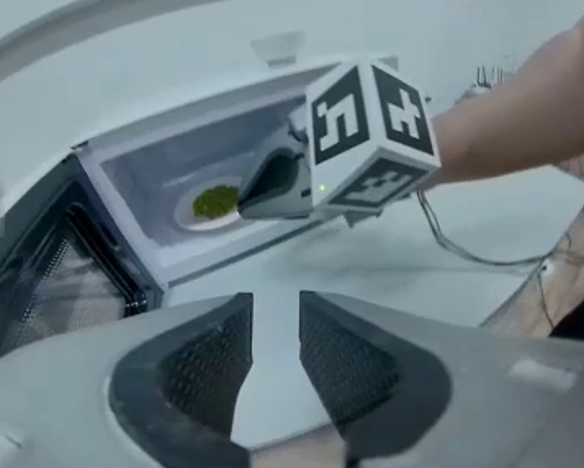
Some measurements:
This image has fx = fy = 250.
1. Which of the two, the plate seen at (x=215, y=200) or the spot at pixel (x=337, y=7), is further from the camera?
The spot at pixel (x=337, y=7).
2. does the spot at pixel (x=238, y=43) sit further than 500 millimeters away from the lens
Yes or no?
Yes.
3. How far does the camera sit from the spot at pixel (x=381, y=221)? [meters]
Approx. 0.42 meters.
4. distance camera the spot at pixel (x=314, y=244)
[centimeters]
Approx. 41 centimeters.
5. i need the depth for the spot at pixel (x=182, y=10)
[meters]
Approx. 0.84 meters.
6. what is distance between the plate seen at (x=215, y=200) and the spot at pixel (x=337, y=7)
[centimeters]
Approx. 153 centimeters.
